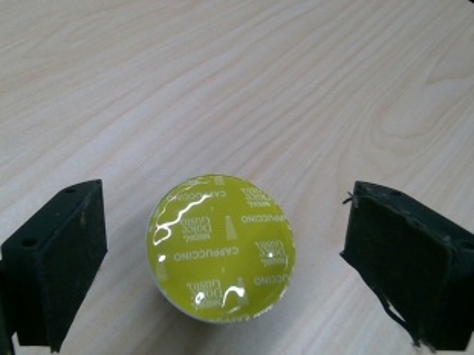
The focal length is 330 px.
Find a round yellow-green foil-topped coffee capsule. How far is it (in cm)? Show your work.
Position in the image: (220, 242)
Edges: (147, 248), (294, 248)
Size in pixels = 294 - 147 = 147 px
Real size: about 5.2 cm
Depth = focal length * real size / size in pixels = 330 * 5.2 / 147 = 11.7 cm
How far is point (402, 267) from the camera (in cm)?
7.7
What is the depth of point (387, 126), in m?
0.212
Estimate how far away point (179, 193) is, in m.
0.122
